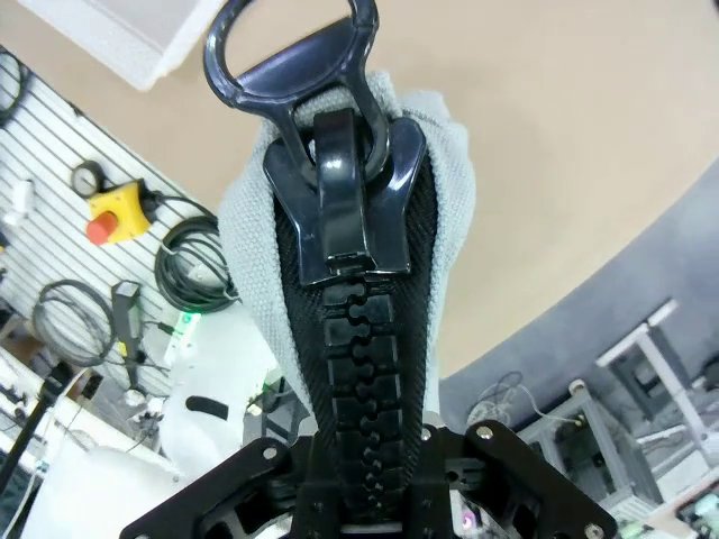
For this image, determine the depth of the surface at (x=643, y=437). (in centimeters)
222.9 centimeters
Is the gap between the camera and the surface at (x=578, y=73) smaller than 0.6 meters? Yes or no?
yes
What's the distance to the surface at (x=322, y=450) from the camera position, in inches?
3.7 inches
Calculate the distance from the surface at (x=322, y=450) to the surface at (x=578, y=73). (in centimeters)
40.3 centimeters
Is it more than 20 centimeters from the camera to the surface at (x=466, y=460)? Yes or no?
no
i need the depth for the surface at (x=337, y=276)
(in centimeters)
7.2 centimeters
